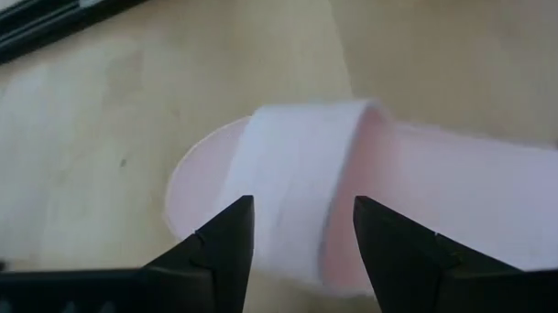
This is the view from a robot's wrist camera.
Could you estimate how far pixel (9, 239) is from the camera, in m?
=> about 0.279 m
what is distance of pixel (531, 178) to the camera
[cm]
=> about 13.4 cm
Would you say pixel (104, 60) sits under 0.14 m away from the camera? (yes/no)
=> no
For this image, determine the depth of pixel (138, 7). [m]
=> about 0.337 m
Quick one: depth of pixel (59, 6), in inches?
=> about 15.1 in
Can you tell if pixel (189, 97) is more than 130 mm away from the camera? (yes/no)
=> yes
